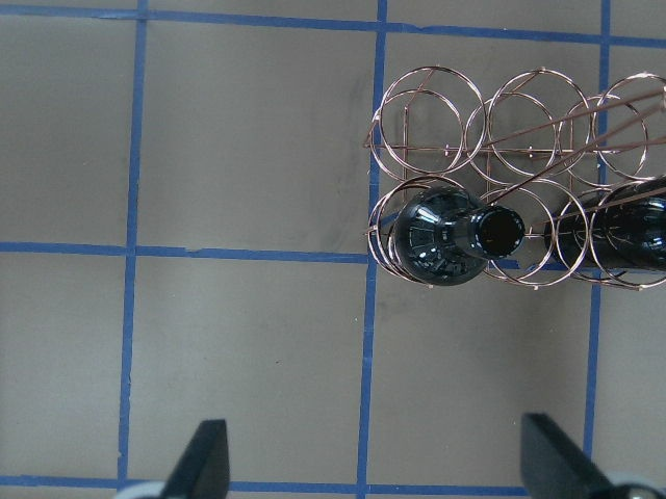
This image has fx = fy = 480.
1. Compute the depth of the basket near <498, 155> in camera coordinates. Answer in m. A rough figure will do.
0.49
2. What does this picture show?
It shows a copper-coloured wire rack holding dark bottles on a grey surface marked with a grid of blue lines.
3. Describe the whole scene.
A copper-coloured wire rack made of rings stands on a grey surface divided by blue lines, with dark, glossy bottles in it. The left side of the surface is empty. Two blurry dark gripper tips show at the bottom edge.
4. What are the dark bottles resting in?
They are in the copper-coloured wire rack.
